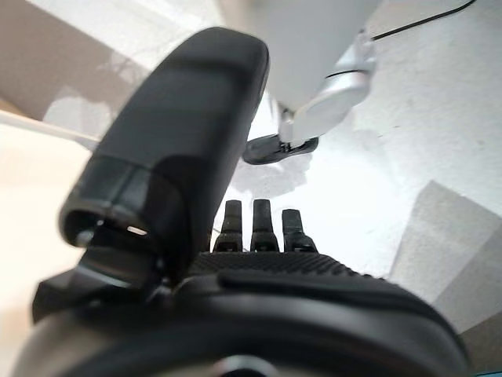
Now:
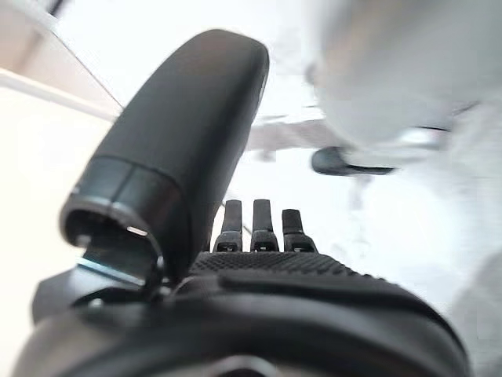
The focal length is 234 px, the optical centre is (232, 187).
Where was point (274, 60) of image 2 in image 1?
hidden
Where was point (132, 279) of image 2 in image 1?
moved
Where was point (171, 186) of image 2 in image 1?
on the gripper
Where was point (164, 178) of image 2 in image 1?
on the gripper
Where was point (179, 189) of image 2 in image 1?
on the gripper
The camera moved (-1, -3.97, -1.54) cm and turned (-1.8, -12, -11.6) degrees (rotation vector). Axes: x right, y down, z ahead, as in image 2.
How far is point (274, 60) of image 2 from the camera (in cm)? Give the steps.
In image 1: hidden, so can't triangulate
Depth ≈ 57.9 cm
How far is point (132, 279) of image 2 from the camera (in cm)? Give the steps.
In image 1: it moved, so can't triangulate
Depth ≈ 4.6 cm
